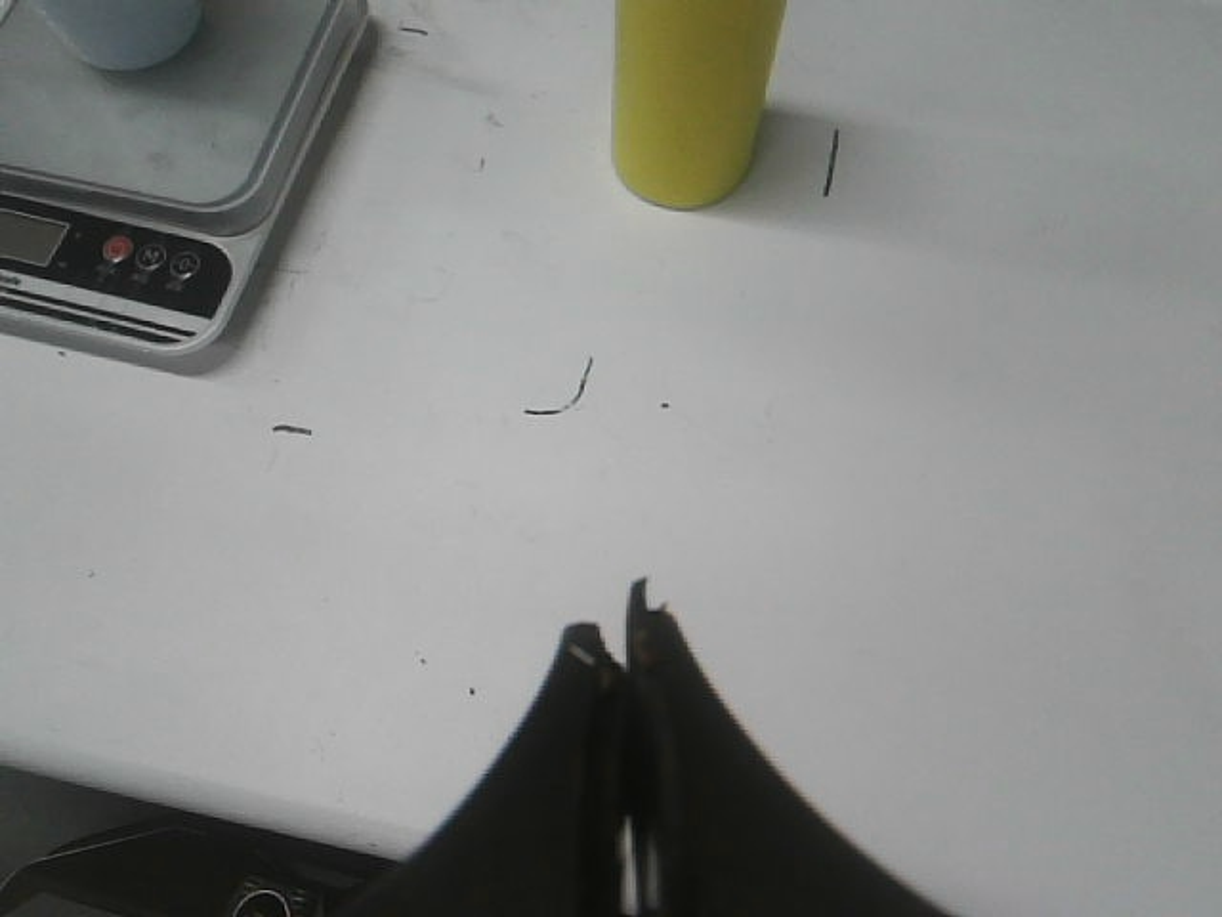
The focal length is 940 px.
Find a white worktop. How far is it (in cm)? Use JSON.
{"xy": [915, 478], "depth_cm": 36.5}
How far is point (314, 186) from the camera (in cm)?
41.8
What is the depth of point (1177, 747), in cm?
32.6
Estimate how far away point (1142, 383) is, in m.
0.383
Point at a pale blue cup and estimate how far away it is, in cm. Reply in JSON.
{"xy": [119, 29], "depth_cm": 36.8}
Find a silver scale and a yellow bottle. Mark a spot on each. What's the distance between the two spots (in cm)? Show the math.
Silver scale: pixel (212, 213), depth ≈ 37.1 cm
Yellow bottle: pixel (695, 96), depth ≈ 34.4 cm
Gap in the image plane ≈ 19.0 cm
Depth gap = 37.1 - 34.4 = 2.7 cm
Straight-line distance = sqrt(gap in the image plane^2 + depth gap^2) = sqrt(19.0^2 + 2.7^2) = 19.2 cm
